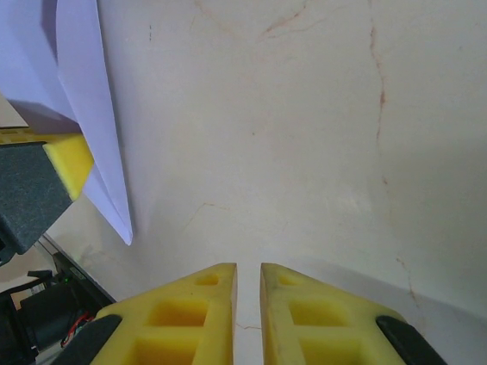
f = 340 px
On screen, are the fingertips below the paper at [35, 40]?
yes
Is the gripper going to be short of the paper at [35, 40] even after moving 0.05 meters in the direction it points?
yes
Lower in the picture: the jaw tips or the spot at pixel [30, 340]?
the spot at pixel [30, 340]
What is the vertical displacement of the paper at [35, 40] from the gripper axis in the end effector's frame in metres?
0.05 meters up
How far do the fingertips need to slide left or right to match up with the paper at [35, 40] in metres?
0.12 meters to the left
